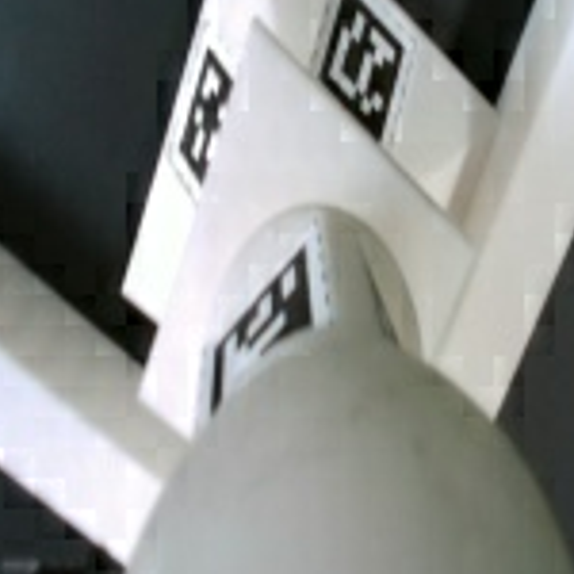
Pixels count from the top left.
The z-distance from the camera to the bulb at (334,518) is 6 centimeters.
The estimated distance from the point at (514,216) to the bulb at (334,518) is 12 centimeters.
The point at (143,468) has a depth from the camera of 18 centimeters.
The segment joining the point at (422,13) and the point at (143,468) has a length of 11 centimeters.
Comparing the point at (262,265) with the point at (422,13), the object at greater depth is the point at (422,13).
The distance between the lens and the point at (545,430) is 21 centimeters.
The distance between the camera and the point at (514,216) comes out to 16 centimeters.
From the lens, the point at (101,484) is about 18 centimeters away.
